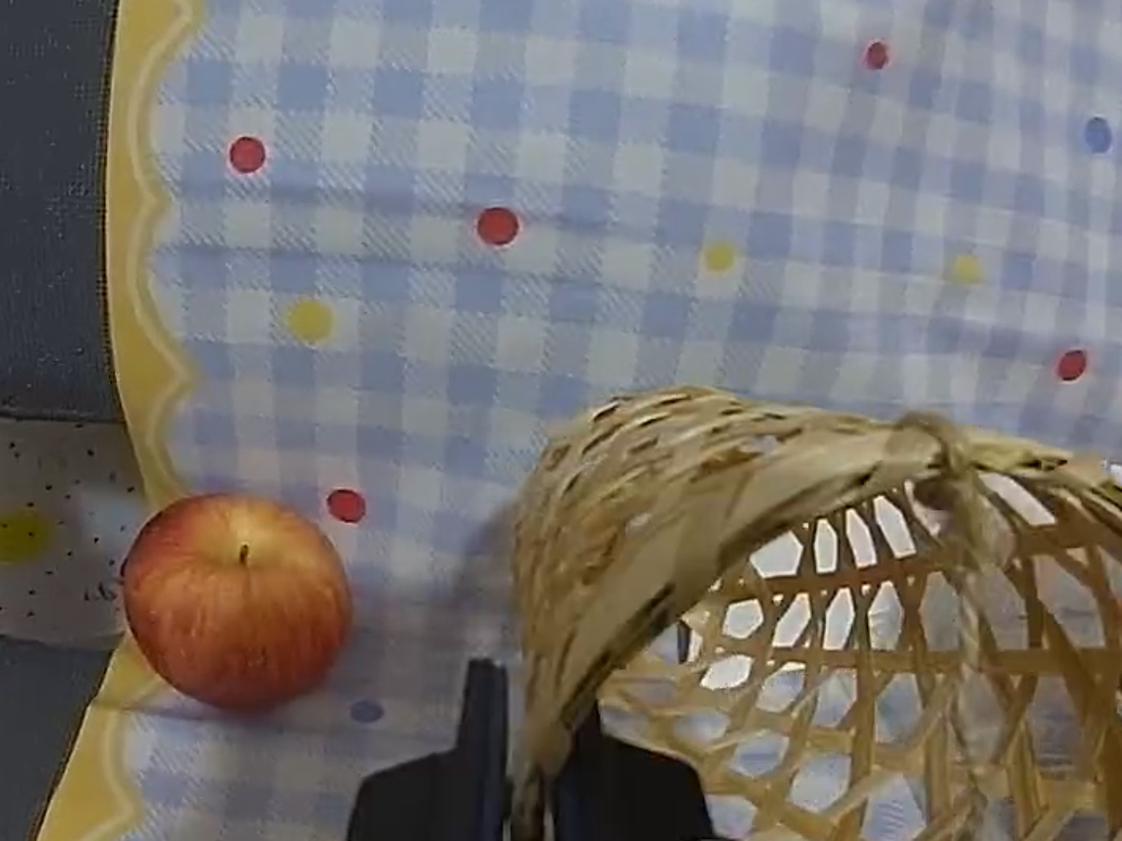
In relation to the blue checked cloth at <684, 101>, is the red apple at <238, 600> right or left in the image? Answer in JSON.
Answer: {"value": "left"}
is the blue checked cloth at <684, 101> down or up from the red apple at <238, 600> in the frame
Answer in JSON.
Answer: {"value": "up"}
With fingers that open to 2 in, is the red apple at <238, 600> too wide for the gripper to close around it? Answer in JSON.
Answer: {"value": true}
